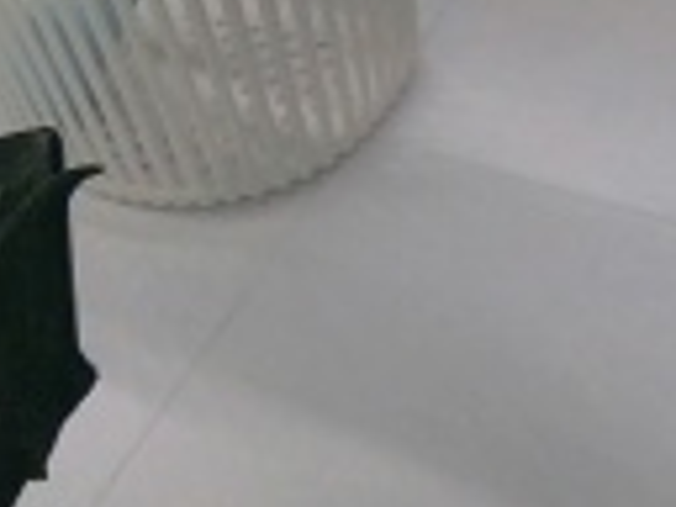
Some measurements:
Question: Estimate the real-world distance between the surface at x=404, y=7 and the small white slatted basket at pixel x=145, y=23. Use mm. Digits only.
Answer: 76

Question: Are the camera and the surface at x=546, y=240 more than 160 mm apart?
Answer: Yep.

Question: the surface at x=81, y=39 or the surface at x=219, y=261 nearer to camera
Answer: surface at x=81, y=39

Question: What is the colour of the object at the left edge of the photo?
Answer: Black or very dark green

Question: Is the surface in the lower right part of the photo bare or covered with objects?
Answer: The surface in that area is bare.

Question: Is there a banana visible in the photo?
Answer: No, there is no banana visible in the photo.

Question: Is the surface at x=404, y=7 nearer to the camera than the small white slatted basket at pixel x=145, y=23, or the other way round?
Answer: small white slatted basket at pixel x=145, y=23

